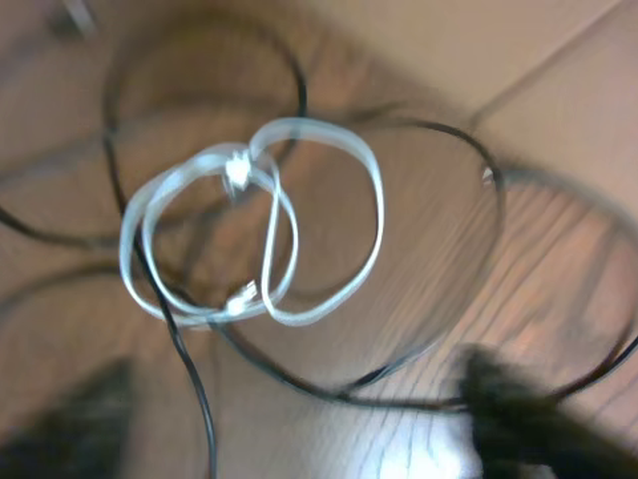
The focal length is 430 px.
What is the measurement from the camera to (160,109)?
1.001 feet

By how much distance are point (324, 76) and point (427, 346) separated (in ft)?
0.671

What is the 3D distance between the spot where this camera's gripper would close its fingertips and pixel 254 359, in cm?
21.2

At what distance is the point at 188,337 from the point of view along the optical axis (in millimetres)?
295

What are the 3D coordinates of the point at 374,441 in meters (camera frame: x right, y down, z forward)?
(0.037, 0.138, 0.298)

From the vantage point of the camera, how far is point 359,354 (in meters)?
0.301

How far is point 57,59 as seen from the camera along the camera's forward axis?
0.995 ft

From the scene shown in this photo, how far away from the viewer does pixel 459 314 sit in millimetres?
307

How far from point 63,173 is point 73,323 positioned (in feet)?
0.356

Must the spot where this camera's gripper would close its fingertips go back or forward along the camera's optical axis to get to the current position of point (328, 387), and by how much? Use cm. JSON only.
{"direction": "forward", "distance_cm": 20.4}

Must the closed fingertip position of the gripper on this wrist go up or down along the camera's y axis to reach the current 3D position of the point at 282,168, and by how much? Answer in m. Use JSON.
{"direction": "up", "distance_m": 0.085}

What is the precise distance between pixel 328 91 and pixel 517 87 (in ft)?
0.443

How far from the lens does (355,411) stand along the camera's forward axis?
0.299 metres

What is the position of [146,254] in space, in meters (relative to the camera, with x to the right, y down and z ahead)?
(-0.122, 0.011, 0.297)

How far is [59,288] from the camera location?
11.54 inches

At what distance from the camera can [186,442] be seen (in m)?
0.291

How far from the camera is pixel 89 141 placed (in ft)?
0.987

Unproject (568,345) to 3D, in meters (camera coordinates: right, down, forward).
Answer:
(0.171, 0.073, 0.310)

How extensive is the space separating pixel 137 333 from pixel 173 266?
5.3 centimetres

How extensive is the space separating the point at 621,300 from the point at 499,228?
0.319ft

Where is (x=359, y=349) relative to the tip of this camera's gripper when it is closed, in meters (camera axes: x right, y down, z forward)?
(0.035, 0.041, 0.207)

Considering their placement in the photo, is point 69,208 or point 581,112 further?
point 581,112

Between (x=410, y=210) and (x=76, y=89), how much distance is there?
0.258 meters

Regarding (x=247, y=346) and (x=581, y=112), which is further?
(x=581, y=112)
